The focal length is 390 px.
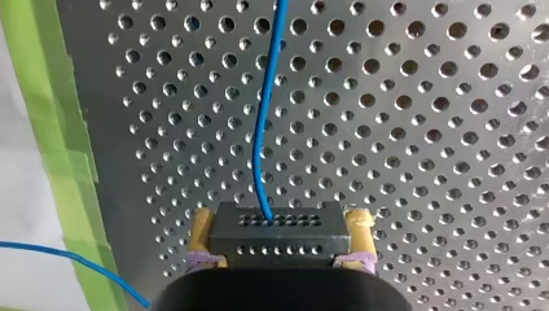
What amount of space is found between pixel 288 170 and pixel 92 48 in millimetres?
141

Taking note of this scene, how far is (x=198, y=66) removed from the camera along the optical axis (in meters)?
0.231

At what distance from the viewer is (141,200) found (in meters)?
0.296

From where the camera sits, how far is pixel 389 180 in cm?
25.0

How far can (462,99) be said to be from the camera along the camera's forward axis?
214 millimetres

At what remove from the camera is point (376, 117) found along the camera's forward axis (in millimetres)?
228

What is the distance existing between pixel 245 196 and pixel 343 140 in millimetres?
82

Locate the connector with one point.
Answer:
[277,236]

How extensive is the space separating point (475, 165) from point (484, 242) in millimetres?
63

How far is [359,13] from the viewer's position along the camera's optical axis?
0.658 ft

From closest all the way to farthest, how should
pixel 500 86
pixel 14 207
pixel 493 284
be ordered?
pixel 500 86 < pixel 493 284 < pixel 14 207

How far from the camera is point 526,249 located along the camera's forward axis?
0.852ft

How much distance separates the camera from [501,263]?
0.270 meters

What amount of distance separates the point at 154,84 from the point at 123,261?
173 millimetres

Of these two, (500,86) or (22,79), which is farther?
(22,79)

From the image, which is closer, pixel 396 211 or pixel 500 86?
pixel 500 86

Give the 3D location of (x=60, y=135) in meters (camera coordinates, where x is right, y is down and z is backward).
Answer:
(-0.152, -0.022, -0.276)

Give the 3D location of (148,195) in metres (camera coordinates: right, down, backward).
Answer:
(-0.096, 0.021, -0.292)
